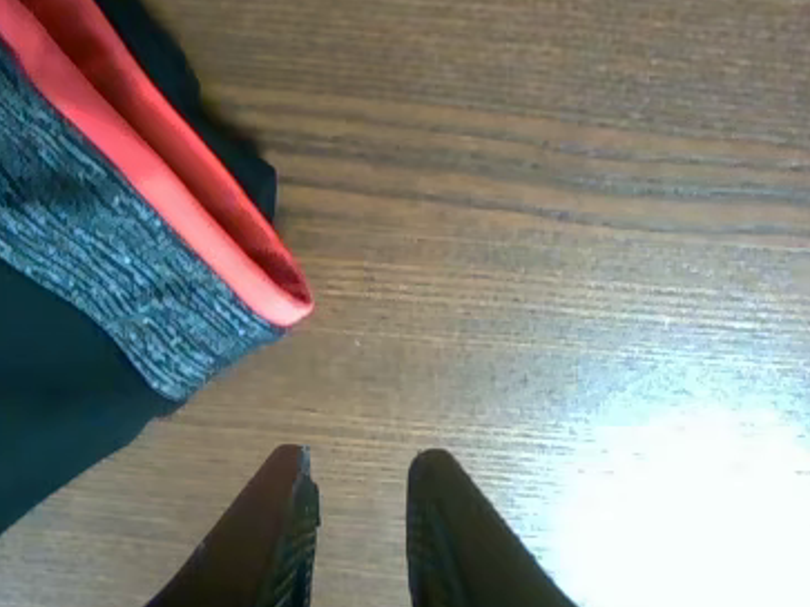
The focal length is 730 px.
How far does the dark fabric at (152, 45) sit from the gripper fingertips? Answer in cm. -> Something like 15.6 cm.
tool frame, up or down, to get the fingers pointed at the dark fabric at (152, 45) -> Move the gripper up.
